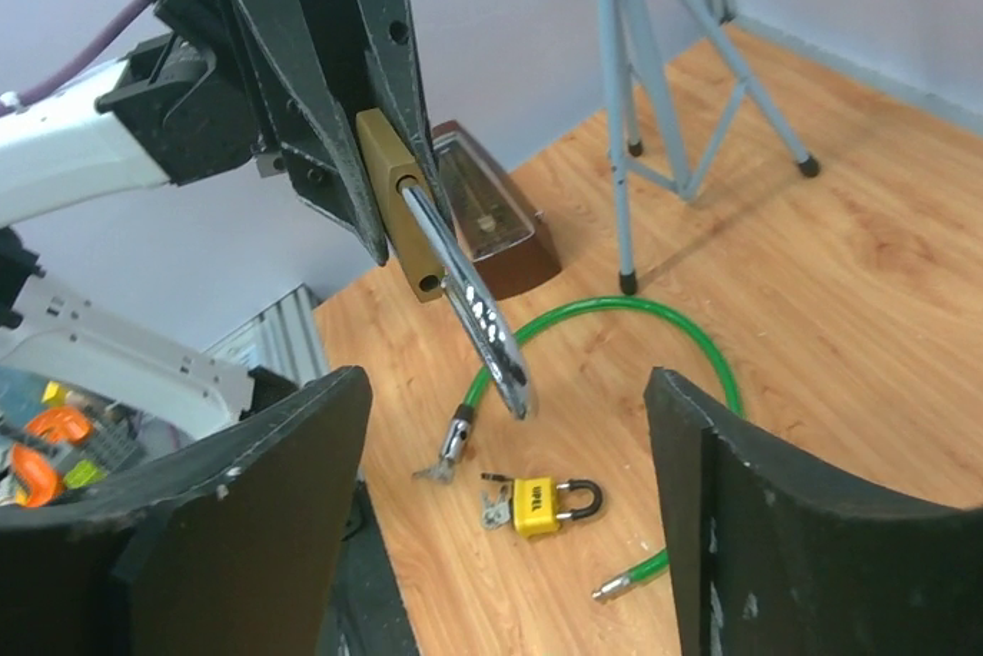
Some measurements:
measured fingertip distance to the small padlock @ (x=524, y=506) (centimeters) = 41.0
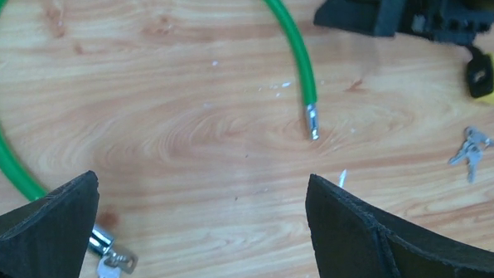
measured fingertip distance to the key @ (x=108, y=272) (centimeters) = 16.7
